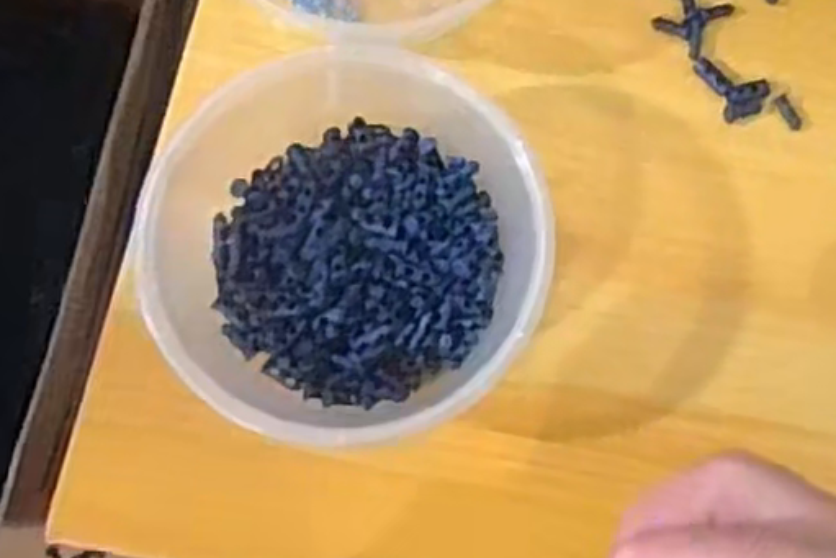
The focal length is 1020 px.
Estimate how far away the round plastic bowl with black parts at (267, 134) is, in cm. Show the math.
Endpoints: (130, 252), (553, 252)
Actual span ~ 16.3 cm
Span in the image = 553 - 130 = 423 px
Depth = focal length * actual span / span in the image = 1020 * 16.3 / 423 = 39.3 cm
